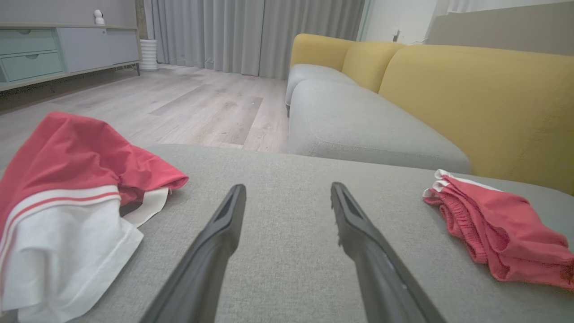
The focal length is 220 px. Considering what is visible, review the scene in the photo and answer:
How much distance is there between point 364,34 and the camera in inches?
115.71

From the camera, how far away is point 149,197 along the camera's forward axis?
0.859ft

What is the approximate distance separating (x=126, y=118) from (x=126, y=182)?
1.524 m

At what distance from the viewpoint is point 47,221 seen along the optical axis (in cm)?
15.5

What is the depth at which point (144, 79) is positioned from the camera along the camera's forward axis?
2.402m

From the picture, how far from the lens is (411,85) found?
117.5 centimetres

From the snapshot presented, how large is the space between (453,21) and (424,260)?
70.92 inches

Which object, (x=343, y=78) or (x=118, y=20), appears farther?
(x=118, y=20)

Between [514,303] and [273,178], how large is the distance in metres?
0.321

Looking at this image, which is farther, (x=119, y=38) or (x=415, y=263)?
(x=119, y=38)

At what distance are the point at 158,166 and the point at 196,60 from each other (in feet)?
12.710

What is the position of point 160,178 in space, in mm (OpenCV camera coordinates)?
(-161, 9, 277)

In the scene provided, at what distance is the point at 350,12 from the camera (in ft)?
10.388

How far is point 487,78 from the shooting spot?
73.3 cm

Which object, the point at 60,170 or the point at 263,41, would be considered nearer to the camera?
the point at 60,170

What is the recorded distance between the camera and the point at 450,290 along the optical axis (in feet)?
0.712

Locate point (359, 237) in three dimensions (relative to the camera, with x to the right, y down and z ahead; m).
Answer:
(0.025, 0.023, 0.076)

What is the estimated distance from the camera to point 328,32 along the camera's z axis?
10.844 ft

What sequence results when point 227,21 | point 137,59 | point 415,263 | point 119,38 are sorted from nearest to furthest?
1. point 415,263
2. point 119,38
3. point 137,59
4. point 227,21

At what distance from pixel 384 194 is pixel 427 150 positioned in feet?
1.450

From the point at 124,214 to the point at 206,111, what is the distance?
1.629 metres

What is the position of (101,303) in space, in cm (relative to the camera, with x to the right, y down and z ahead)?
(-15.4, 11.0, 17.4)

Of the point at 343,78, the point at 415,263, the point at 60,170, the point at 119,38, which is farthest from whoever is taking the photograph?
the point at 119,38
